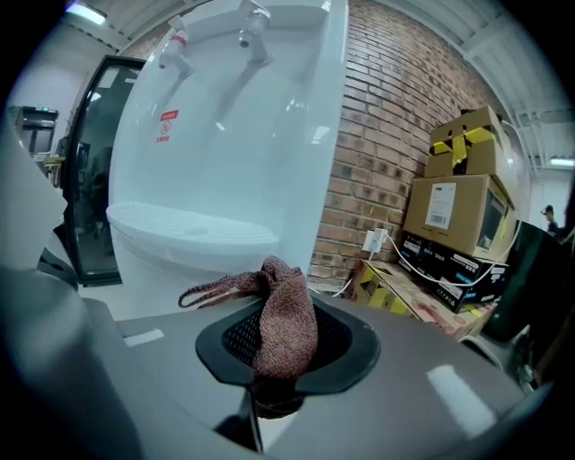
The depth of the drip tray at [190, 231] is 0.091 meters.
In the depth comparison of point [328, 252] and point [402, 301], the closer one is point [402, 301].
The camera sees point [361, 239] at a depth of 0.526 meters.
Measured from the camera, point [353, 239] is 0.529 meters away.
The picture puts point [255, 151] at a depth of 0.114 meters.
